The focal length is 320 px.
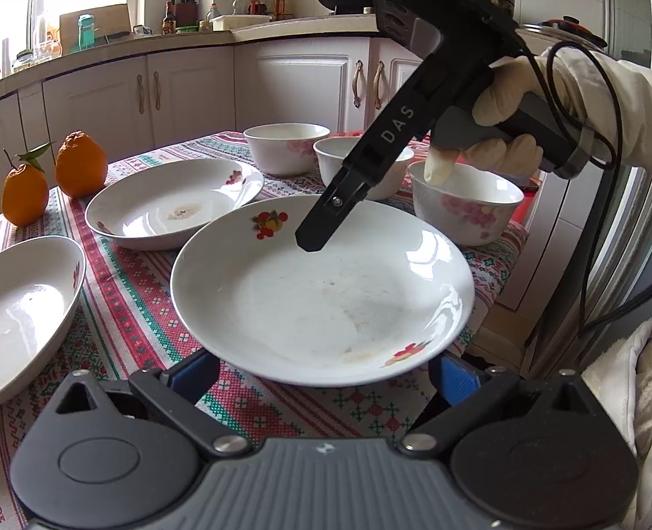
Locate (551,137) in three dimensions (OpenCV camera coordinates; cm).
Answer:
(15.1, -8.6, 16.4)

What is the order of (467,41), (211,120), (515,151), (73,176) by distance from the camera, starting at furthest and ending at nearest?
1. (211,120)
2. (73,176)
3. (515,151)
4. (467,41)

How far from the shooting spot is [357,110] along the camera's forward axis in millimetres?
865

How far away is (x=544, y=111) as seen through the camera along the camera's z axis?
15.9 centimetres

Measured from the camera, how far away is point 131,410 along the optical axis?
8.0cm

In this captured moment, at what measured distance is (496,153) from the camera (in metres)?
0.173

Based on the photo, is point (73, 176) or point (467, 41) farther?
point (73, 176)

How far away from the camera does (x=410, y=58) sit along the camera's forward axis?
701mm

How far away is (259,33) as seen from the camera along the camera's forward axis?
0.885 meters

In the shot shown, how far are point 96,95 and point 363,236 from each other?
1.046 metres

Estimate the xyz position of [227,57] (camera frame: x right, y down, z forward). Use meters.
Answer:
(-0.386, -0.823, 1.040)

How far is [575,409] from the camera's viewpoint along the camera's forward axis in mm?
64

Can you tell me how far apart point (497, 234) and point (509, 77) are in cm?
14.1

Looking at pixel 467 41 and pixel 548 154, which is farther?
pixel 548 154

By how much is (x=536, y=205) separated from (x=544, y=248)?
120mm

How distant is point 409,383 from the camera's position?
154mm

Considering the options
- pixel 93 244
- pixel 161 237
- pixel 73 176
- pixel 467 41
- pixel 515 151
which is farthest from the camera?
pixel 73 176

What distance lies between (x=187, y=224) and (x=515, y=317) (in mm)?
931

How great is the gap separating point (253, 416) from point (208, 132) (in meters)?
1.259

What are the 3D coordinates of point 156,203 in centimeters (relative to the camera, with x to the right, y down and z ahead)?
(-18.8, -7.0, 32.0)

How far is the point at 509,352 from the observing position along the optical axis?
86.5 centimetres

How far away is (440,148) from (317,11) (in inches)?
61.54

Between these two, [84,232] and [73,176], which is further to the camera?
[73,176]
